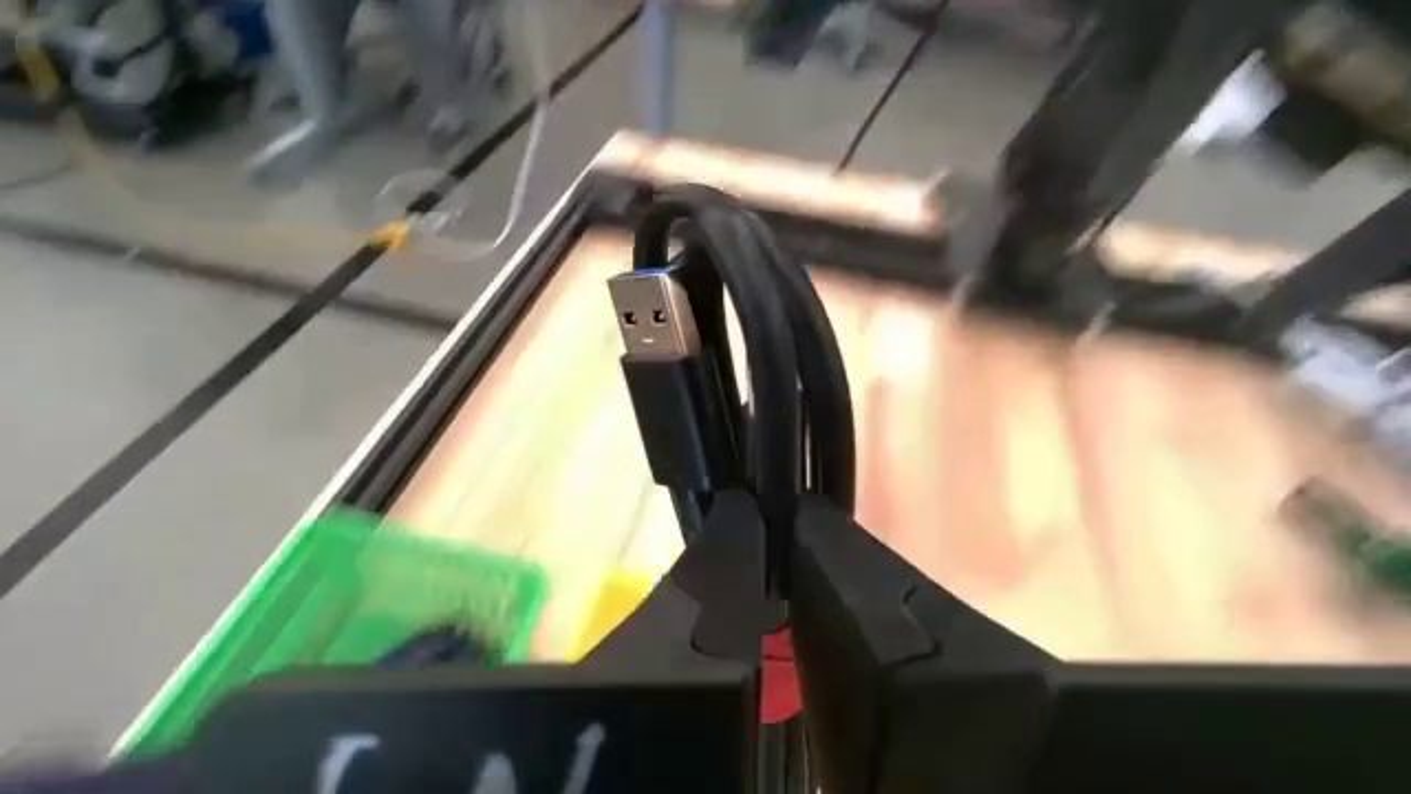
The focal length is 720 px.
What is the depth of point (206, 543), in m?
1.30
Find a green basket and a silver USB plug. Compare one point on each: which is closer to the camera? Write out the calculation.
Green basket: at (364, 583), depth ≈ 32.5 cm
Silver USB plug: at (653, 316), depth ≈ 10.9 cm
Compare the depths: 10.9 < 32.5
Closer to the camera: silver USB plug
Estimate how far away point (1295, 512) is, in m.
0.43
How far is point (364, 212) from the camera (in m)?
2.18
